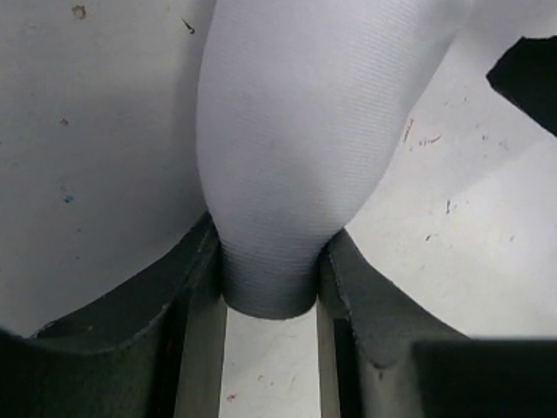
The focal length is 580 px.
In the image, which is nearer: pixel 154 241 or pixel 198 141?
pixel 198 141

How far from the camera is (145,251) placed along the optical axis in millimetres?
146

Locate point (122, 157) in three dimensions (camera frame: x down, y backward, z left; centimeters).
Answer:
(-1.2, -13.2, 3.6)

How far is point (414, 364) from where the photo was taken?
40 mm

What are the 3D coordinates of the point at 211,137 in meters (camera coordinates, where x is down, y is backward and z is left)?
(-0.015, -0.117, 0.014)

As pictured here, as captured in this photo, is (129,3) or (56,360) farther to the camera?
(129,3)

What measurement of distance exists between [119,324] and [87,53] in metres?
0.064

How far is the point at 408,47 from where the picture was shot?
4.34 inches

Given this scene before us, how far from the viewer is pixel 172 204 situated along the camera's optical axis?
14.6cm

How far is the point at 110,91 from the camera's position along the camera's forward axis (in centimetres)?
12.4

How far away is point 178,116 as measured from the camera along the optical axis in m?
0.138

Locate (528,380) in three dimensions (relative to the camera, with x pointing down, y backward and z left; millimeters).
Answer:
(10, -33, -14)

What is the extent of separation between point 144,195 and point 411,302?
0.075m

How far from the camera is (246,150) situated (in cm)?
11.3

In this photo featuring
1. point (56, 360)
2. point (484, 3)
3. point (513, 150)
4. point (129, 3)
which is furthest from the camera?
point (513, 150)

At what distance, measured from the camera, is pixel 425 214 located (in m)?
0.228

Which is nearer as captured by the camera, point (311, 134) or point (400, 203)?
point (311, 134)

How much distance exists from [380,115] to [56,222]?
0.242 feet

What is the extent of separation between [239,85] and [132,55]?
31mm

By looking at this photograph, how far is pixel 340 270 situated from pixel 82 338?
4.8 centimetres

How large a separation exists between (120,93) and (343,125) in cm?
5.1

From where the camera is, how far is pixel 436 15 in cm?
11.1

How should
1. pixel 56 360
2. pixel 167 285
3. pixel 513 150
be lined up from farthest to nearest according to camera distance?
pixel 513 150 > pixel 167 285 > pixel 56 360
